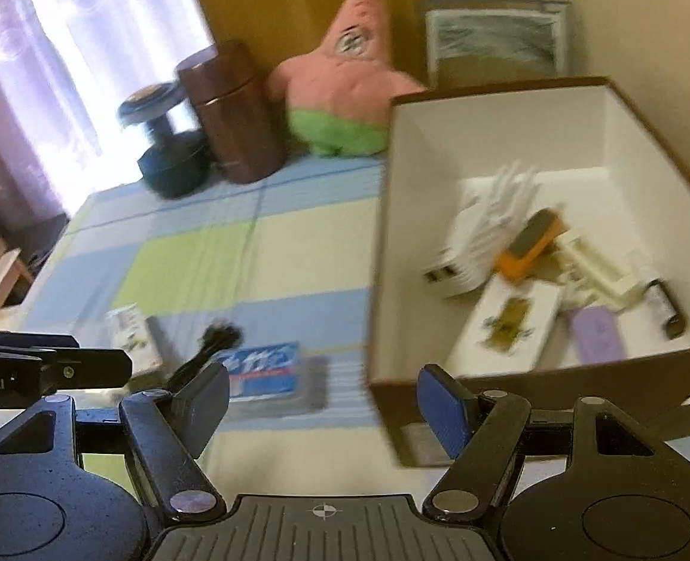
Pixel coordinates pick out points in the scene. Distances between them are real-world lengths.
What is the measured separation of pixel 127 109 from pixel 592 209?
0.625 metres

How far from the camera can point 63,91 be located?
1.376m

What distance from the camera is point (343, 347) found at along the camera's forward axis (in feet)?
1.283

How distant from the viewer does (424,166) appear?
1.656ft

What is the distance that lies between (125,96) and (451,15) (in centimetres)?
138.4

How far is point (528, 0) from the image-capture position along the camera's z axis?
1.535ft

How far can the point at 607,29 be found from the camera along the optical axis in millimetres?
403

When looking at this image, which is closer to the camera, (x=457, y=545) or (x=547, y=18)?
(x=457, y=545)

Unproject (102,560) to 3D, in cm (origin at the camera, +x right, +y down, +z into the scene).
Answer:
(-2.9, 3.5, 4.2)

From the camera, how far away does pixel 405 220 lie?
0.367 meters

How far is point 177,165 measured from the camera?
2.031 feet

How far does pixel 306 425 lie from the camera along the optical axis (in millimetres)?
343

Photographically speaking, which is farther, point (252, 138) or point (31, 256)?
point (31, 256)

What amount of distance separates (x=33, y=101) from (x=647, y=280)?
6.555ft

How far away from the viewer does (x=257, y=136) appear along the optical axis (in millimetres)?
601

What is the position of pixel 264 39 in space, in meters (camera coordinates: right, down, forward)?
(-0.116, -0.355, 0.588)

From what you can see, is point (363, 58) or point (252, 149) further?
point (252, 149)

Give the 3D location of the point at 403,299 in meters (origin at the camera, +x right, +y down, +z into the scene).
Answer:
(0.042, 0.013, 0.319)

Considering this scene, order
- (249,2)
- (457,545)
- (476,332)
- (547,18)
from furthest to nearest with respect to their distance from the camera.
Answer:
1. (249,2)
2. (547,18)
3. (476,332)
4. (457,545)

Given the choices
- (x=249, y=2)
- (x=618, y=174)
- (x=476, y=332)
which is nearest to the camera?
(x=476, y=332)

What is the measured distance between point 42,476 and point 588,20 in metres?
0.637

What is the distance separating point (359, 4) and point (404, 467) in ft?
1.768

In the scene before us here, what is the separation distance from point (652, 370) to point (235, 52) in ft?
1.880
